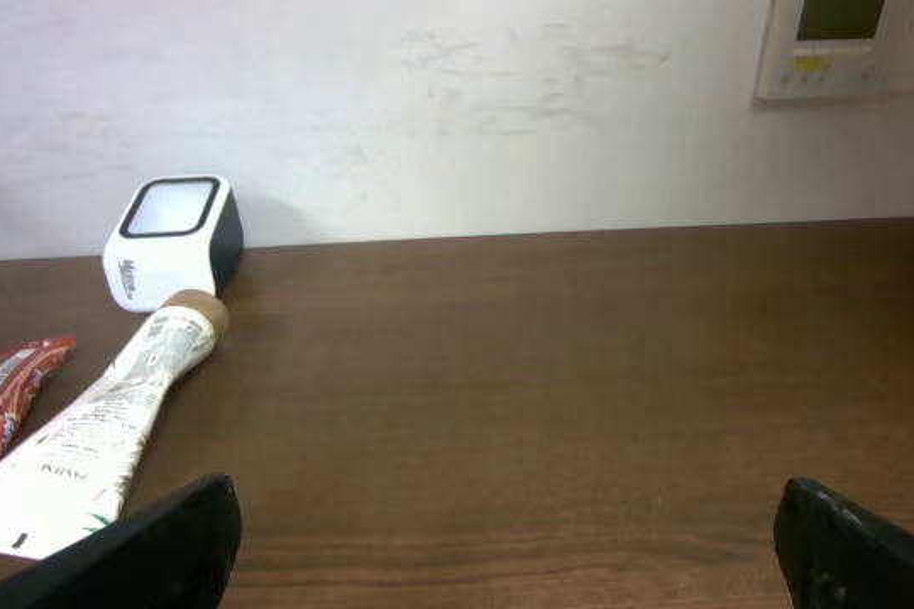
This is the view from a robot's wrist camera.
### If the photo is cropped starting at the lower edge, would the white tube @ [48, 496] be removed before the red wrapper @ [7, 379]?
yes

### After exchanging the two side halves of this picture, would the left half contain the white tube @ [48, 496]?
no

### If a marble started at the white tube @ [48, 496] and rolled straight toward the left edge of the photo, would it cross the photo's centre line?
no

